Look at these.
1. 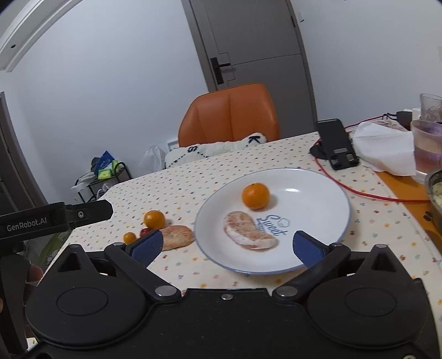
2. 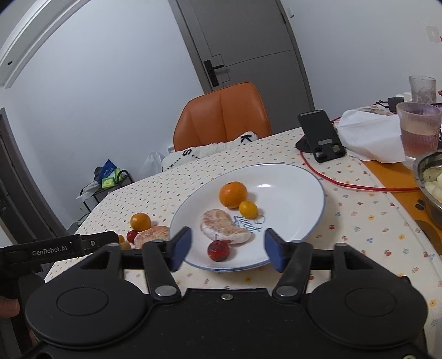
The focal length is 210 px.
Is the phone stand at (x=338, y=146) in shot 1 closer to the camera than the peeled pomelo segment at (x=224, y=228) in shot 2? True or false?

False

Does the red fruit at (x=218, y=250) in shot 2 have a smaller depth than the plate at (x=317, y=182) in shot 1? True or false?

True

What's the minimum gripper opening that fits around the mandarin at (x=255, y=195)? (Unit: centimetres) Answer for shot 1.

Approx. 4.4 centimeters

